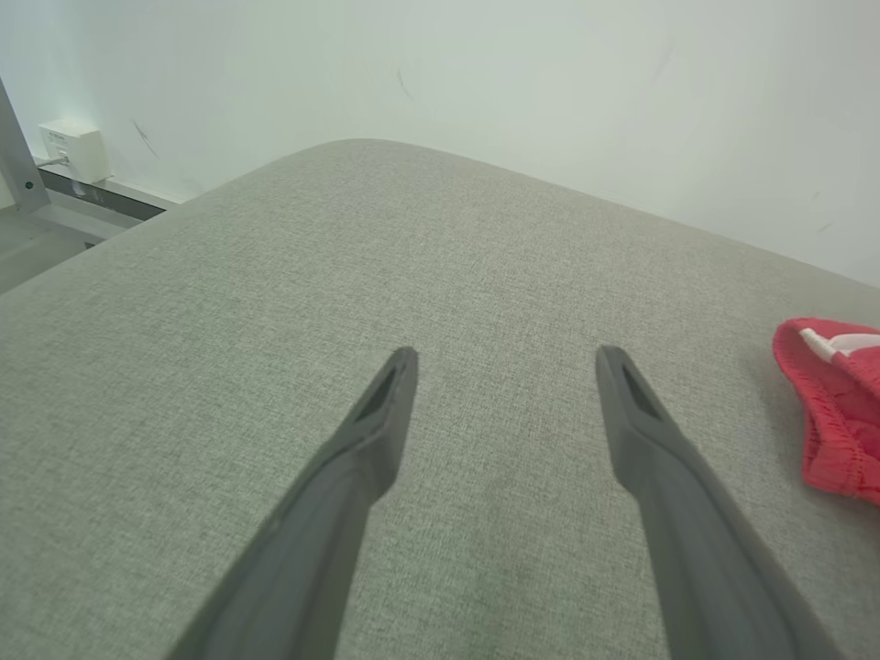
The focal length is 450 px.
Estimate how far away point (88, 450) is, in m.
0.17
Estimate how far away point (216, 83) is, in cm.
64.4
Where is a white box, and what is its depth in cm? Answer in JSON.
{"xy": [71, 138], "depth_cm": 72.2}
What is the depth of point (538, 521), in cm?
17.5
